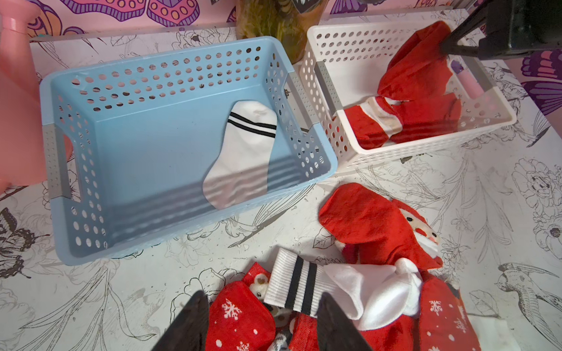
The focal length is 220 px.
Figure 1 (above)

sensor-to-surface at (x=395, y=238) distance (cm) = 30.2
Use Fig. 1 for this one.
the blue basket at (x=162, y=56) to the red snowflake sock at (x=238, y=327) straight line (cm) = 31.9
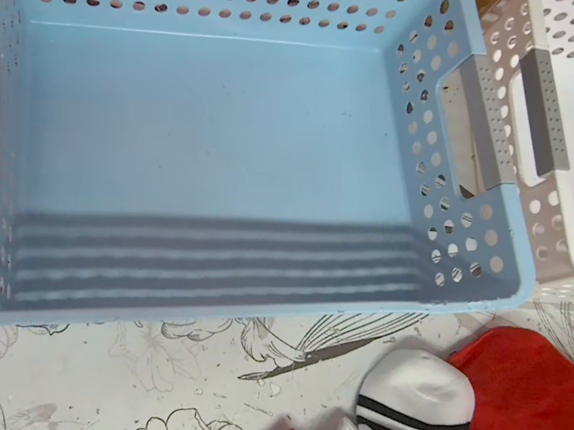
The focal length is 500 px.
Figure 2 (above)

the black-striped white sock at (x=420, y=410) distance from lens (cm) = 31.9
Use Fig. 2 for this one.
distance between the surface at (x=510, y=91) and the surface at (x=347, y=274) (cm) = 17.1
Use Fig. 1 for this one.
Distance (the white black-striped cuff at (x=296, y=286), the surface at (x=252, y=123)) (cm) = 22.5
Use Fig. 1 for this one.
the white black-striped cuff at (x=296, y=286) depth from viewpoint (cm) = 26.3
